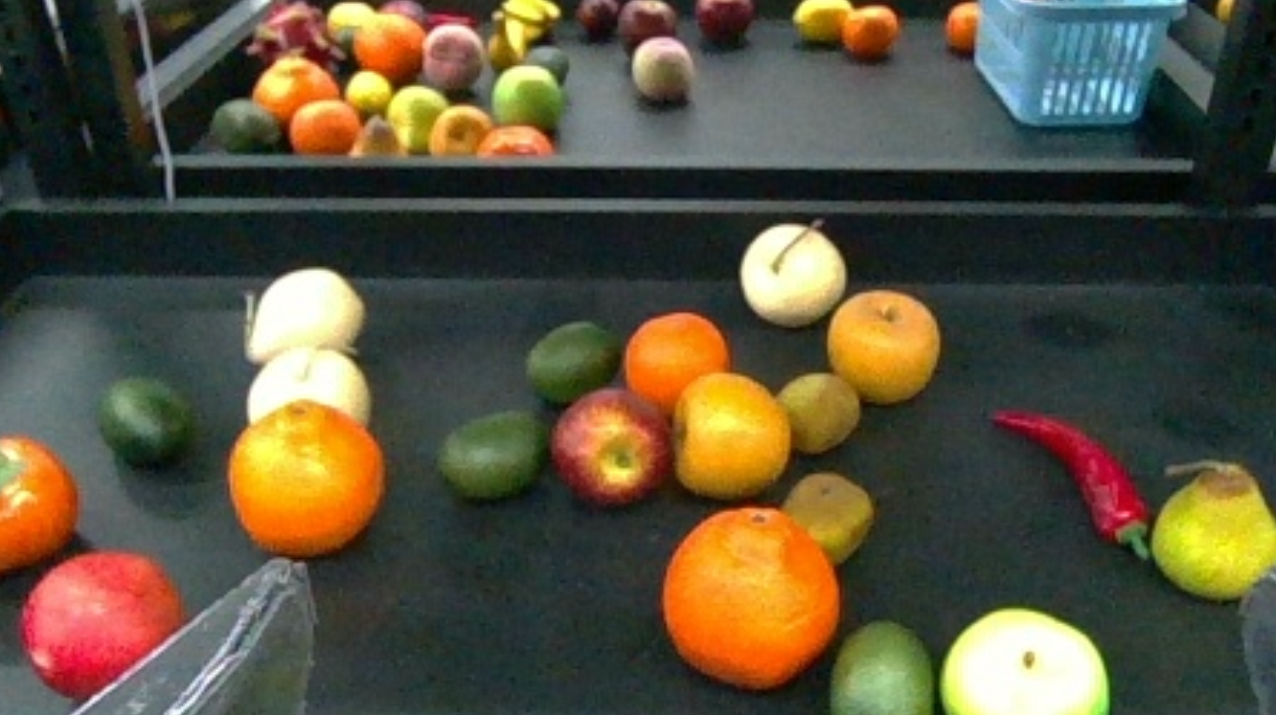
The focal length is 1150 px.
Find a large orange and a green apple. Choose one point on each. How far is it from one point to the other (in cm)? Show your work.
Large orange: pixel (748, 587), depth ≈ 61.4 cm
Green apple: pixel (1024, 681), depth ≈ 58.1 cm
Offset across the image ≈ 14.5 cm
Depth offset = 61.4 - 58.1 = 3.3 cm
Straight-line distance = √(offset across the image² + depth offset²) = √(14.5² + 3.3²) = 14.9 cm
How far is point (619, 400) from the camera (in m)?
0.77
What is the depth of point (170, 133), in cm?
135.6
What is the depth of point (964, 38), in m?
1.67
